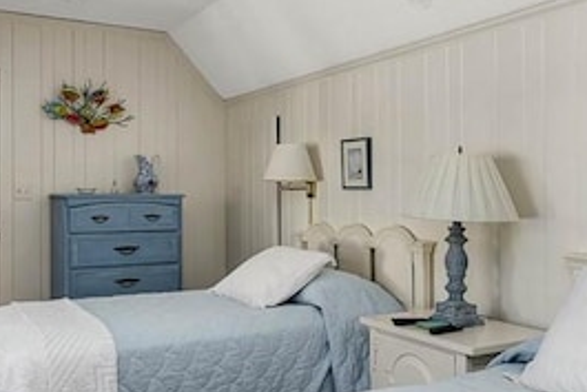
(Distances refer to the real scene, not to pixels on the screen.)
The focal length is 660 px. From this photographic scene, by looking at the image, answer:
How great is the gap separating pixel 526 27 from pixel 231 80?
8.24 feet

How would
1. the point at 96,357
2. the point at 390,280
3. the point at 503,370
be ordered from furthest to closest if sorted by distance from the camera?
1. the point at 390,280
2. the point at 96,357
3. the point at 503,370

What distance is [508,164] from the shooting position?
2.93 m

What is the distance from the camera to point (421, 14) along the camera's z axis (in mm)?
3222

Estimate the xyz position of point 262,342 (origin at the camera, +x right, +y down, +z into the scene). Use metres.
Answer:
(-0.14, 0.64, 2.85)

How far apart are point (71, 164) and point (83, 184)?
0.53ft

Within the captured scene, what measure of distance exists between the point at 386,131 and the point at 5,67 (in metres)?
2.62

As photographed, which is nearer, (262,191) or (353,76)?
(353,76)

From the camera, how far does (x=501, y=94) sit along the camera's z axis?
298cm

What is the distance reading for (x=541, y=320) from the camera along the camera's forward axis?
9.16ft

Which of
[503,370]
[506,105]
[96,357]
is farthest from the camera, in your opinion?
[506,105]

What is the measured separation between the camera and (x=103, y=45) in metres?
4.76

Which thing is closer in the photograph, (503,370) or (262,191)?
(503,370)

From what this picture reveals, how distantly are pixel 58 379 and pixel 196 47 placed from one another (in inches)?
122

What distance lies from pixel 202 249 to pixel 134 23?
1750 millimetres

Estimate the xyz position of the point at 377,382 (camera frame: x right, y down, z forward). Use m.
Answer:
(0.35, 0.80, 2.84)

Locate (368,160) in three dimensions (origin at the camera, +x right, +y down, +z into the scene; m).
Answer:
(0.40, -0.19, 3.74)

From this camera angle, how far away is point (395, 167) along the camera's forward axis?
3.57 metres

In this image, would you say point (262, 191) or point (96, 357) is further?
point (262, 191)

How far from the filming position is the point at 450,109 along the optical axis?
3.23 meters

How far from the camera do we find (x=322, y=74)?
163 inches

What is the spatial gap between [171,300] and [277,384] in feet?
2.53

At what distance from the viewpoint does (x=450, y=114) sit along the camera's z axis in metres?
3.23
